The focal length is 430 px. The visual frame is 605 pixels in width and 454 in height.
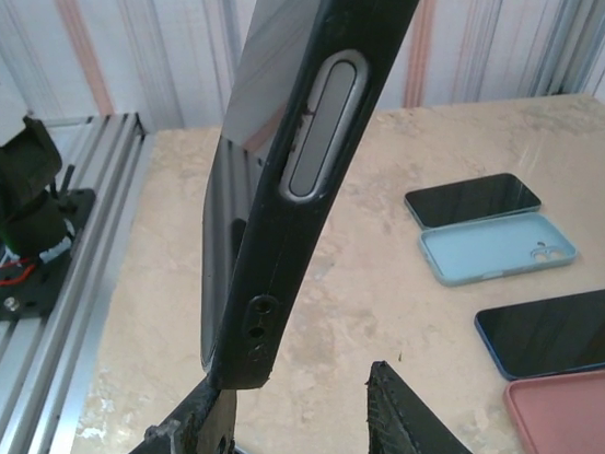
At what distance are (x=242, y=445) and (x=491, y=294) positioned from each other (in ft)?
0.878

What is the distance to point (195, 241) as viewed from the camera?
1.607ft

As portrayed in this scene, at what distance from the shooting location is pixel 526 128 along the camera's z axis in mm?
639

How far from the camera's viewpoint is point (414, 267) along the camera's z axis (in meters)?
0.446

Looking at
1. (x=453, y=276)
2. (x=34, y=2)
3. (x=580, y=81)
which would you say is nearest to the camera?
(x=453, y=276)

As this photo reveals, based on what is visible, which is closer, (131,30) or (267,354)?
(267,354)

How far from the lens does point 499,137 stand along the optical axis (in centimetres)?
62.4

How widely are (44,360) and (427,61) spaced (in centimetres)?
68.0

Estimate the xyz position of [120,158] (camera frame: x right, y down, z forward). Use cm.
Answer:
(-26.9, -10.2, 63.6)

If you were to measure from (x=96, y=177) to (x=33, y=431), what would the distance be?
35.0 centimetres

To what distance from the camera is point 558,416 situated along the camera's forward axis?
0.324 metres

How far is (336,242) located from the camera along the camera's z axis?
1.569 ft

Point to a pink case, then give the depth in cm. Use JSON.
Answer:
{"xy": [581, 420], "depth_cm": 32.1}

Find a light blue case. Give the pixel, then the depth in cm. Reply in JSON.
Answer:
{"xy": [497, 249], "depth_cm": 45.3}

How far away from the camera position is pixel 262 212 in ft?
0.200

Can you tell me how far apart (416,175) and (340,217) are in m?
0.129

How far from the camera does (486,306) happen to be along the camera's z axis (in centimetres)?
40.5

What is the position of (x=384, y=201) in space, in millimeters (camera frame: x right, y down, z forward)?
(100, -30, 527)

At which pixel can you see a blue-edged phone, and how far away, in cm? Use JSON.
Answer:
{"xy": [566, 333], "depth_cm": 37.2}

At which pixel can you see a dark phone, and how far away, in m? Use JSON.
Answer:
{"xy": [473, 199], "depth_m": 0.510}

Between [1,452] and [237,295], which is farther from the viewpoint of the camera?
[1,452]
